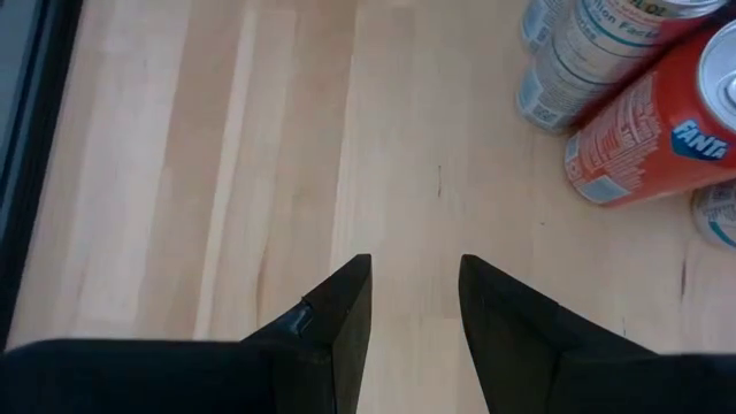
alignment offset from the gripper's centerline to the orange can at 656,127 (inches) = right: 4.7 / up: 1.3
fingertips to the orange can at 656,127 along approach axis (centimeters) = 7.6
